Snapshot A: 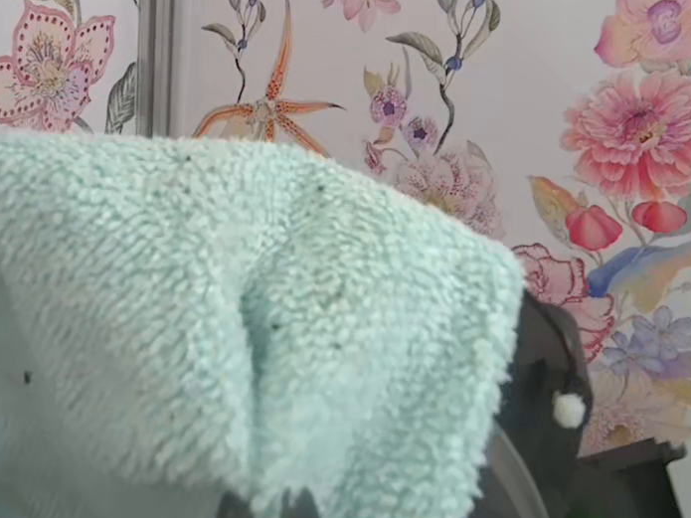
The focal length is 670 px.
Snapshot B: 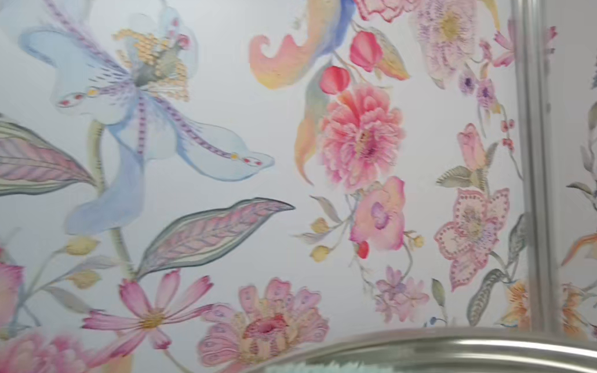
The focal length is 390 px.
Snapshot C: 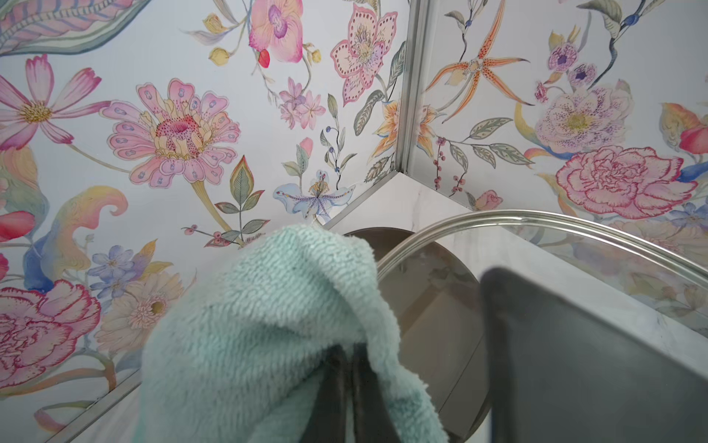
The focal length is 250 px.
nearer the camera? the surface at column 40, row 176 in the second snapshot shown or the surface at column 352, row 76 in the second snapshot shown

The surface at column 40, row 176 in the second snapshot shown is nearer the lens.

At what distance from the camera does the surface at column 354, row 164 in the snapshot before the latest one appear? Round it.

About 49 cm from the camera.

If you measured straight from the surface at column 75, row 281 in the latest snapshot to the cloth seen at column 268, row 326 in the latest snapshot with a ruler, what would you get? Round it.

About 40 cm.

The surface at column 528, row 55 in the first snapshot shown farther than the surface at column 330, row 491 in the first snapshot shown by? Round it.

That's about 49 cm.

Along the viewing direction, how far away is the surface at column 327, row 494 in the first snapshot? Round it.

9 cm.

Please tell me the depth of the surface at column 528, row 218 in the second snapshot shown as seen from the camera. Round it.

It's roughly 62 cm from the lens.

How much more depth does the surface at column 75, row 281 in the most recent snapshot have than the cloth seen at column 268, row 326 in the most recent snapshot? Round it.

Depth difference is 23 cm.

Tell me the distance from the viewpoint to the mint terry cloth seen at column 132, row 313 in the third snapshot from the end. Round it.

About 9 cm.

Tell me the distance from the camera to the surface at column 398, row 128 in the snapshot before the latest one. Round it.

Depth: 52 cm.

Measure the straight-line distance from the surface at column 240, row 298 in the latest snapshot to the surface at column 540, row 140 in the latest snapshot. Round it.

Around 59 cm, point to point.

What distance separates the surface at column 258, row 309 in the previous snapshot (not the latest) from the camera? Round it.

Around 46 cm.

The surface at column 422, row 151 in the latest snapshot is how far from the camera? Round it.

70 cm, roughly.

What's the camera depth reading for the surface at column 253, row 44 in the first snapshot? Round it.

The surface at column 253, row 44 in the first snapshot sits about 68 cm away.

